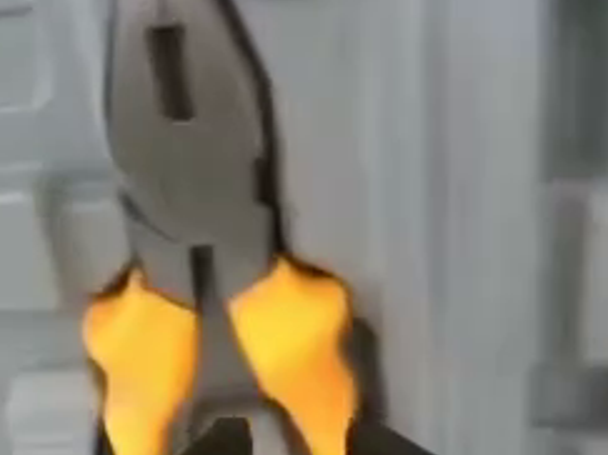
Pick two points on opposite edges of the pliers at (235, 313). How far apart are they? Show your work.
Real size ≈ 4.7 cm
Opposite edges: (82, 329), (349, 302)
Size in the image = √((349 - 82)² + (329 - 302)²) = 268 px
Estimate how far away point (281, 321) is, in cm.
13.7
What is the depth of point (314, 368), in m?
0.139
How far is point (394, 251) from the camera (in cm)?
13.7
